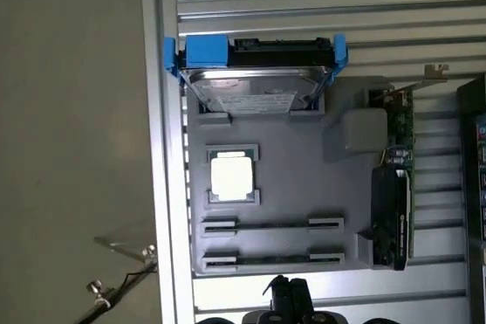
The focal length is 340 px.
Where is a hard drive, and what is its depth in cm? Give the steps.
Location: (239, 77)
Endpoints: (179, 75), (336, 75)
Span in the image = 336 - 179 = 157 px
Physical span ~ 10.7 cm
Depth = focal length * physical span / span in the image = 340 * 10.7 / 157 = 23.2 cm
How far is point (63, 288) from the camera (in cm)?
122.4
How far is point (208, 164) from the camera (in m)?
0.36
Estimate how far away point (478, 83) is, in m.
0.33
